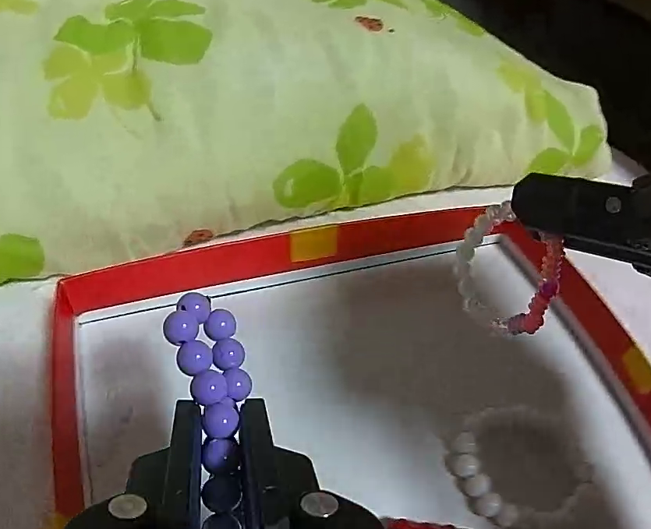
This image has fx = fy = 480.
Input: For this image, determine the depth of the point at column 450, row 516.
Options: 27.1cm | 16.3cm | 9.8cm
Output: 16.3cm
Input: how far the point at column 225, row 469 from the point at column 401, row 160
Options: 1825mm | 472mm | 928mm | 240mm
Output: 240mm
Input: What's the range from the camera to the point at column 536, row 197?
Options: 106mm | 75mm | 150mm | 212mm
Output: 150mm
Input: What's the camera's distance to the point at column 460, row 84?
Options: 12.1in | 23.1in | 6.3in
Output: 12.1in
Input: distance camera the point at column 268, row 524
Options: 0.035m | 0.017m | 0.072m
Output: 0.072m
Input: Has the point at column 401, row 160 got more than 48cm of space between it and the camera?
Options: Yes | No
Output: No
